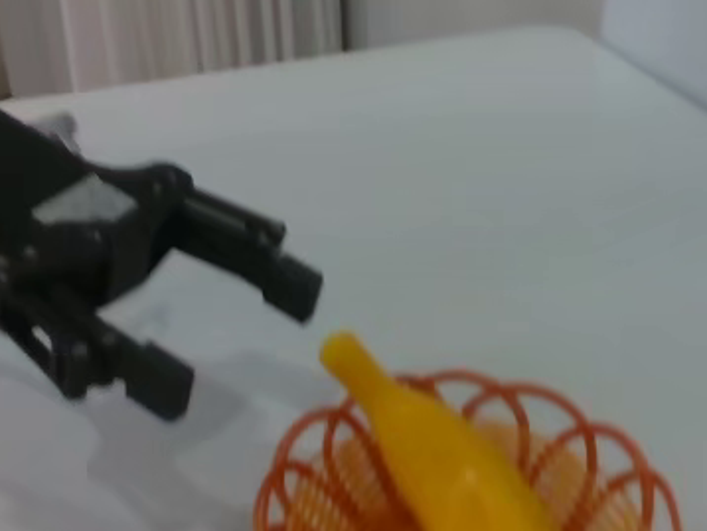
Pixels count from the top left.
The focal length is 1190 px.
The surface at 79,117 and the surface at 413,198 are 229 millimetres apart.
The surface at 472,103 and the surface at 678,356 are 278 millimetres apart.
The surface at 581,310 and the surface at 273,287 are 176 millimetres apart.
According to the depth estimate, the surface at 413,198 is 617 millimetres from the camera.
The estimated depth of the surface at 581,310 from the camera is 522 millimetres.
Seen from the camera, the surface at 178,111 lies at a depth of 727 millimetres.
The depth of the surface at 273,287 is 399 millimetres.
